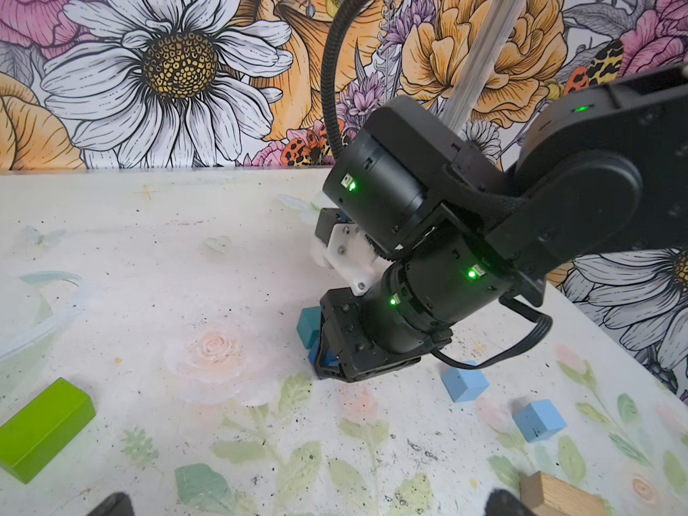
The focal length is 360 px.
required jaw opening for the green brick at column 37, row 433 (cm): 3.8
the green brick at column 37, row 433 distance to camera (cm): 25.0
